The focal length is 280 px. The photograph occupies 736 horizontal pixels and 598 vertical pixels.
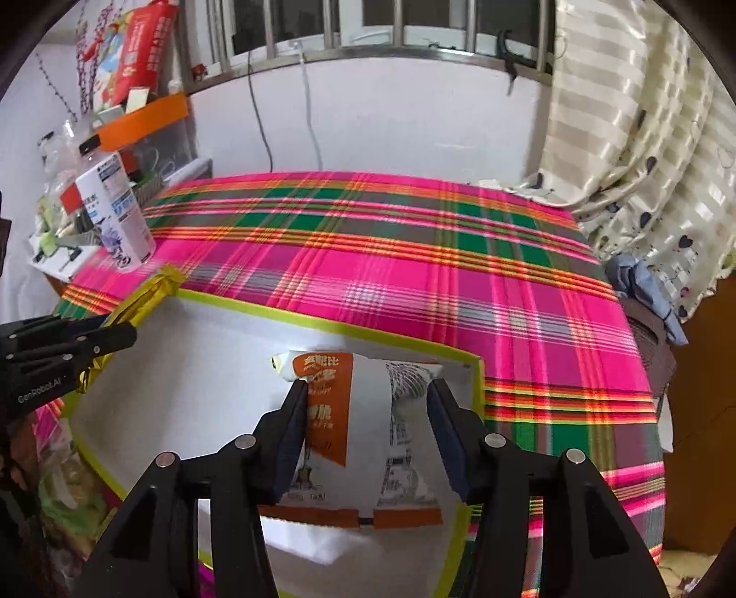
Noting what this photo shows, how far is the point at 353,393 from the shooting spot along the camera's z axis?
108 millimetres

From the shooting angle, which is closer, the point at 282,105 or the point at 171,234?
the point at 171,234

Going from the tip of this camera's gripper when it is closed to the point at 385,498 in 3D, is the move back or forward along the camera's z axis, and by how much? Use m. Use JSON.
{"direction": "back", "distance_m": 0.028}

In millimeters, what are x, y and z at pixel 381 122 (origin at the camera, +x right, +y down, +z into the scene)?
(28, -393, 488)

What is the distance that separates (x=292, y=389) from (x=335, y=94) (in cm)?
59.8

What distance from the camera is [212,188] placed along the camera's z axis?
1.356ft

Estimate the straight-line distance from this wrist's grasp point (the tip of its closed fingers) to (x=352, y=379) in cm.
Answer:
2.2

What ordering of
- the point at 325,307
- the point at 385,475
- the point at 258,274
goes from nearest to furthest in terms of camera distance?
the point at 385,475 < the point at 325,307 < the point at 258,274

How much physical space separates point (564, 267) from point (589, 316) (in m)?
0.07

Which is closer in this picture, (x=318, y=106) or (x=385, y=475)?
(x=385, y=475)

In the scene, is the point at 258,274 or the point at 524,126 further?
the point at 524,126

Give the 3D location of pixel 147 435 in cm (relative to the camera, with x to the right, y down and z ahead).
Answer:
(-15.7, 8.8, 14.2)

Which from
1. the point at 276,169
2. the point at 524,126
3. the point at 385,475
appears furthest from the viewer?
the point at 276,169

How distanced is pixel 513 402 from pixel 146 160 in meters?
0.81

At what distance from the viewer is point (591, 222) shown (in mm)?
453

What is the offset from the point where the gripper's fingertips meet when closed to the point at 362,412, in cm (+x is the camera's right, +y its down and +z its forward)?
(-0.3, 0.2, -2.4)

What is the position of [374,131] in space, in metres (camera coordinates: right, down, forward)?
(0.015, -0.382, 0.507)

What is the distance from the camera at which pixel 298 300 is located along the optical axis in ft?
0.74

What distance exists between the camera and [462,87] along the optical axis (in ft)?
1.28

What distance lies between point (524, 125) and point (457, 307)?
18.69 inches

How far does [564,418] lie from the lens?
151mm

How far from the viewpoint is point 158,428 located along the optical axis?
14.7 centimetres

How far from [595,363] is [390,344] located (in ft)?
0.58

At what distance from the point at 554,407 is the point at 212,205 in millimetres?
482

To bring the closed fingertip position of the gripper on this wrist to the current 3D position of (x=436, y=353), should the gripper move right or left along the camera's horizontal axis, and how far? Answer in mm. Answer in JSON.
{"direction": "right", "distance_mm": 38}

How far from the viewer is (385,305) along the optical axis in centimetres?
22.1

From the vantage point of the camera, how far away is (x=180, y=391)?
16.7cm
